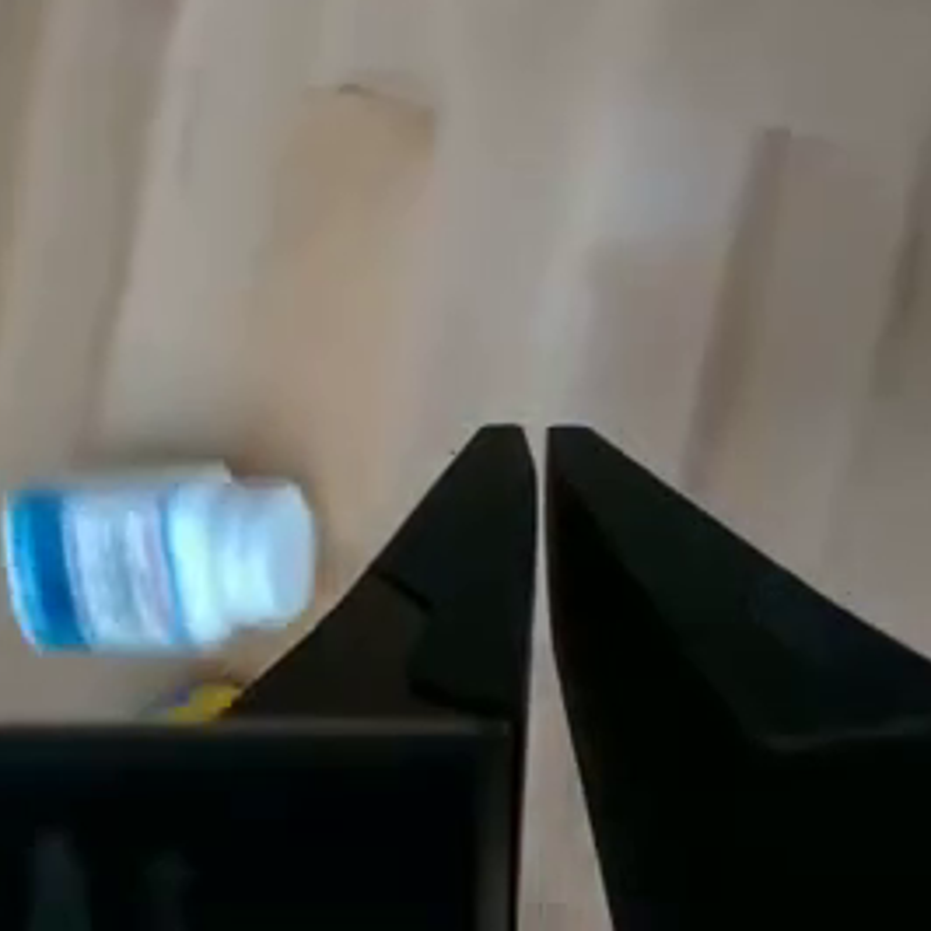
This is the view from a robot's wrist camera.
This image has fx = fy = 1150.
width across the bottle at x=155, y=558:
2.0 inches
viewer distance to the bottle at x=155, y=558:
12.7 inches
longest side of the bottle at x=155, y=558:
3.5 inches
